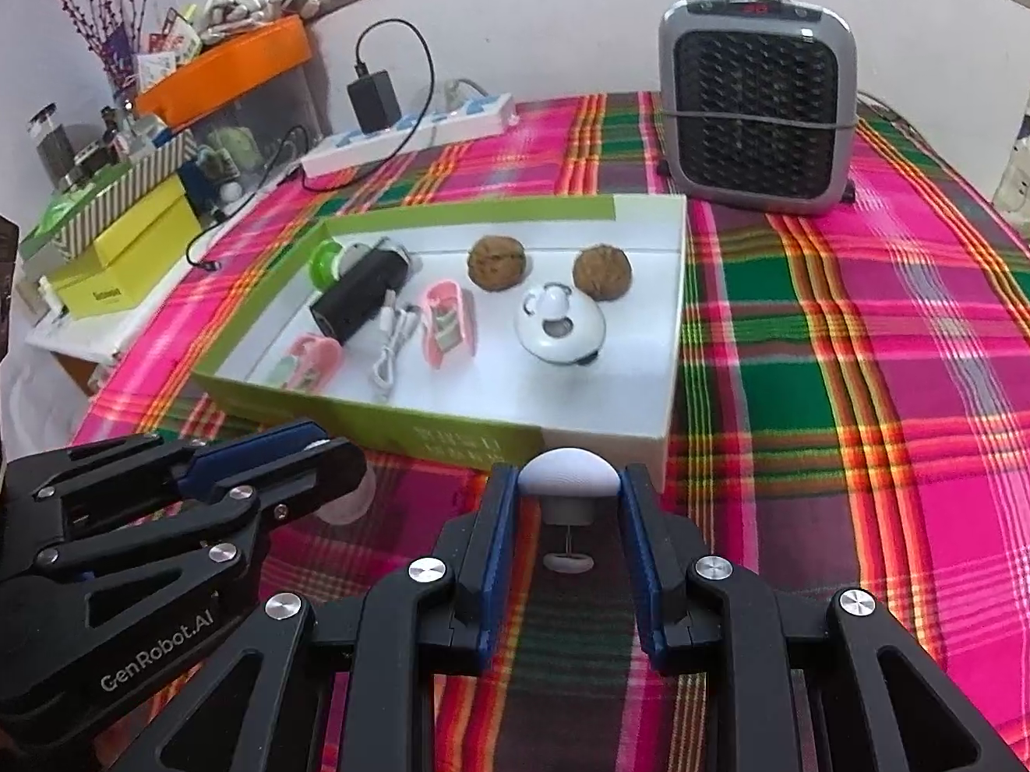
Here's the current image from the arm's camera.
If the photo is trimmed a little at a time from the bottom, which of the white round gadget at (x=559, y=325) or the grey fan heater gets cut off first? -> the white round gadget
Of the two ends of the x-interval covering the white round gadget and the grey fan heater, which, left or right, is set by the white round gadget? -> left
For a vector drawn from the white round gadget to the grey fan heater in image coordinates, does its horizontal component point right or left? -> right
